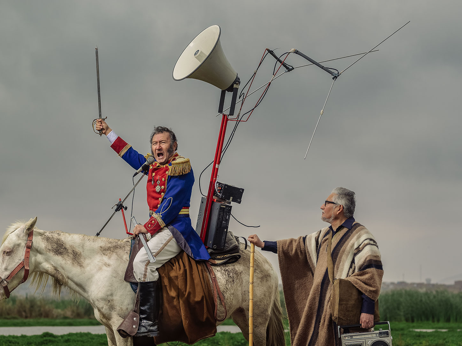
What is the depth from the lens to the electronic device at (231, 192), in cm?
579.7
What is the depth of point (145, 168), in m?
5.730
